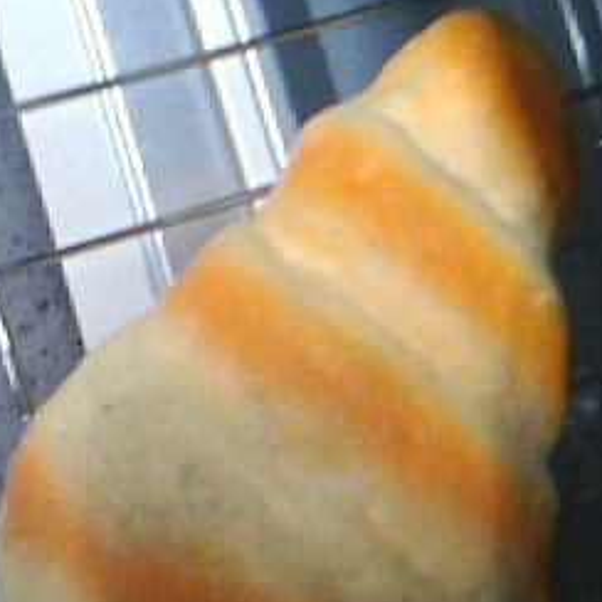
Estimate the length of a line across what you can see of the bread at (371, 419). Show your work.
Physical span ~ 6.6 cm
Edges: (42, 407), (559, 426)
Span in pixels = sqrt((559 - 42)**2 + (426 - 407)**2) = 517 px
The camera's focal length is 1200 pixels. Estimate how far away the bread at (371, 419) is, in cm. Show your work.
Depth = focal length * physical span / span in pixels = 1200 * 6.6 / 517 = 15.3 cm
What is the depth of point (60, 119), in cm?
22.1
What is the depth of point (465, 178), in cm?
15.7
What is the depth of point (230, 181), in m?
0.223
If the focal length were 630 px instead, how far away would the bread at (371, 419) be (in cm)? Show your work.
Depth = focal length * physical span / span in pixels = 630 * 6.6 / 517 = 8.0 cm
